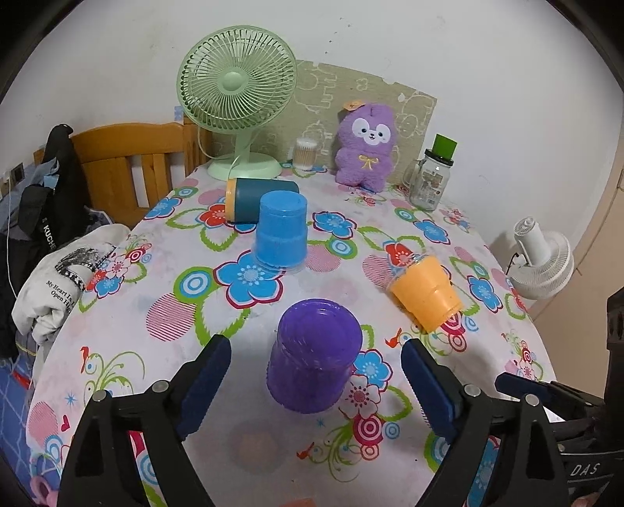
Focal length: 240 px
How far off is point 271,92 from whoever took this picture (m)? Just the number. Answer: 0.321
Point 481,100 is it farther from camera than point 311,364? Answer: yes
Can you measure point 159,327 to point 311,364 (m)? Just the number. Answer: 0.171
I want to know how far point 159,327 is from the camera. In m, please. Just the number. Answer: 0.201
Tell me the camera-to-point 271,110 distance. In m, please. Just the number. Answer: 0.362
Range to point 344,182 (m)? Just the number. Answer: 0.530
